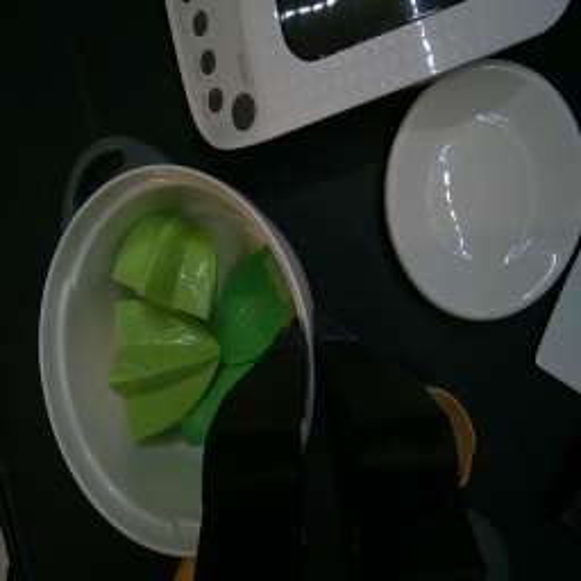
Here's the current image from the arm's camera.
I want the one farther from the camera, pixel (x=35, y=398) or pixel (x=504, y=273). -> Pixel (x=35, y=398).
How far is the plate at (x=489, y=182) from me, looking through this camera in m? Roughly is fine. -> 0.19 meters.
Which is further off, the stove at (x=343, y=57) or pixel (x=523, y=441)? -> Pixel (x=523, y=441).
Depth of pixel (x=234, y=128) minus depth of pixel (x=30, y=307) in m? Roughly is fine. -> -0.04 meters.
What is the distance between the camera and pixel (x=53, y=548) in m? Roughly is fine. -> 0.22 meters.
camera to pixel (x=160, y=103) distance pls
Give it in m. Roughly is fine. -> 0.21 meters.
